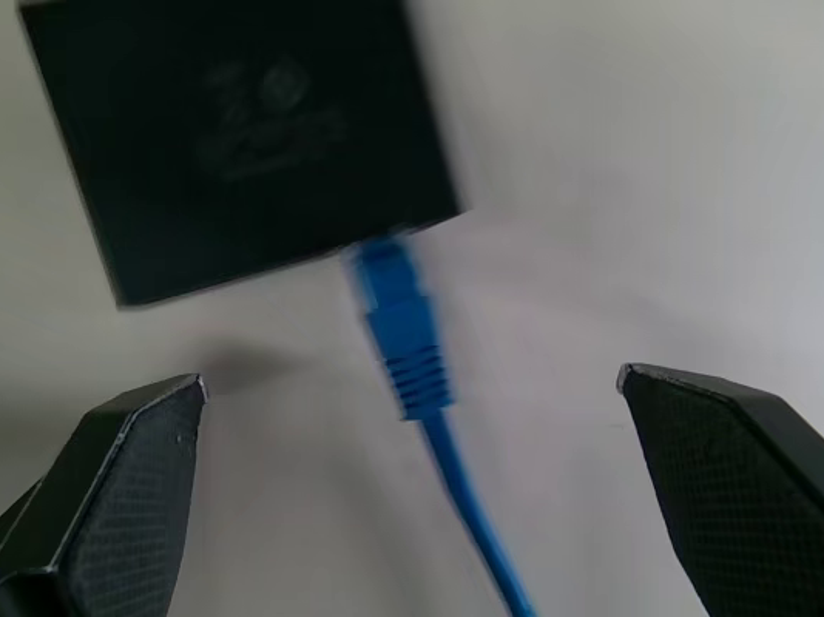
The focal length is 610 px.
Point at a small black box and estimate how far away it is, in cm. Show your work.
Position in the image: (247, 138)
Opposite edges: (71, 159), (419, 63)
Apparent span = √((419 - 71)² + (159 - 63)²) = 361 px
Physical span ≈ 5.5 cm
Depth = focal length · physical span / apparent span = 610 · 5.5 / 361 = 9.3 cm
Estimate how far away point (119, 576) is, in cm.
6.7
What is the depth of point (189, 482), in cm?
9.2
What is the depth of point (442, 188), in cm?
9.8
